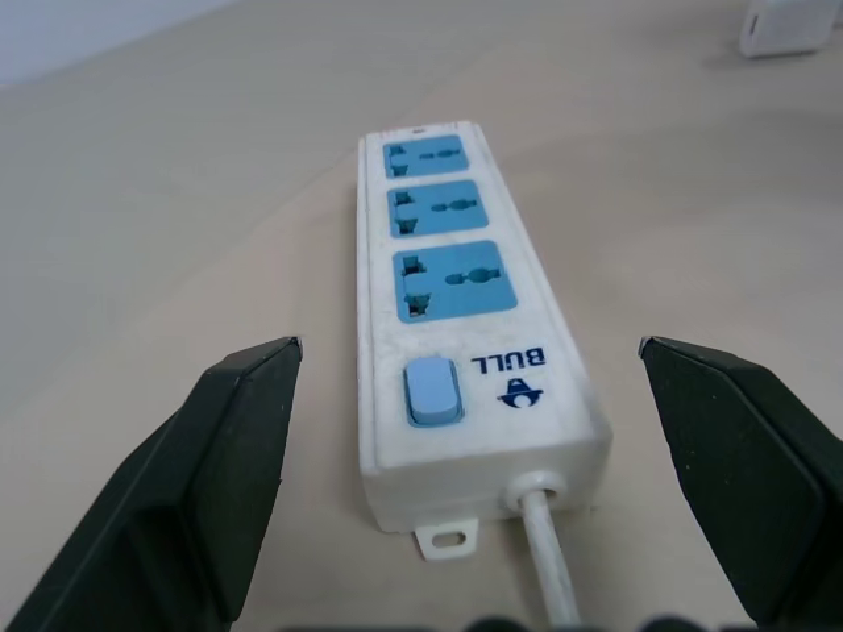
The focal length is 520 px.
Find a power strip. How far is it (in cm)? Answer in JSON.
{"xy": [481, 418], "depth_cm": 12.5}
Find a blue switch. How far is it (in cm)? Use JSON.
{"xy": [435, 404], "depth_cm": 12.5}
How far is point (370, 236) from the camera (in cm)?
18.5
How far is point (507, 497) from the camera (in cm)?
12.7
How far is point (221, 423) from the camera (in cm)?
6.9
